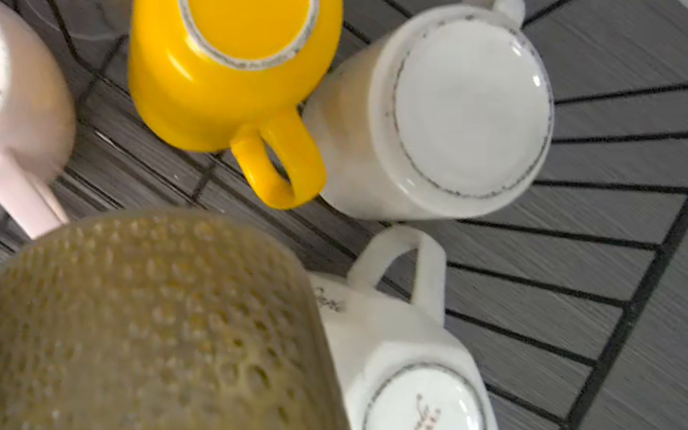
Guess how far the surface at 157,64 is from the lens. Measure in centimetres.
17.9 centimetres
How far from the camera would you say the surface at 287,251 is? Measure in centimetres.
9.4 centimetres
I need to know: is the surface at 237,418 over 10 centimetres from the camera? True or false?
false
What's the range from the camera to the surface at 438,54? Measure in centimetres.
23.4 centimetres
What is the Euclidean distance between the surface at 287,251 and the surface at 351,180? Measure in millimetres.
163 millimetres
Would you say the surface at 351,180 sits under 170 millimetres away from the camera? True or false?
false
